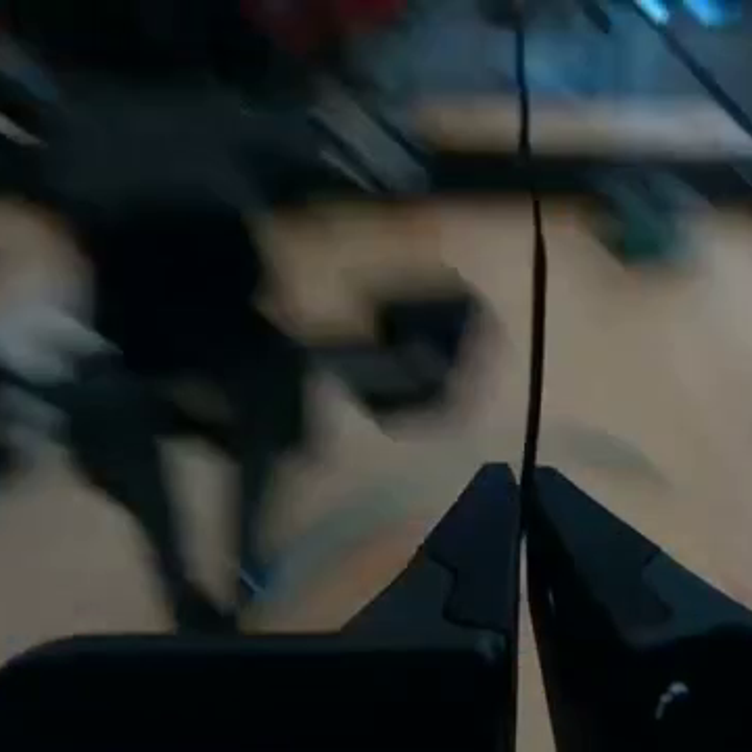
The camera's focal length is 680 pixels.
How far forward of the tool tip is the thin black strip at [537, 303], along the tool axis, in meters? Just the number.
0.323
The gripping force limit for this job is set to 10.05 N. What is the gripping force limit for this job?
10.05 N
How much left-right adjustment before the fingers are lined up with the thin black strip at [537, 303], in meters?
right: 0.048
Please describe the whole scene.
Two dark, tapered gripper jaws rise from the bottom of the view, and a thin black line runs vertically between them and up to the top. Behind them, a tan surface is blurred by motion, with large dark shapes on the left and a greenish patch towards the upper right. The lighting is dim, and some bluish bright spots appear at the upper right edge.
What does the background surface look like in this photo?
The background is largely a blurred, plain tan surface that resembles a floor.
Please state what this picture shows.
The picture shows the dark jaws of a gripper in front of a heavily blurred scene with a tan surface and several dark shapes.
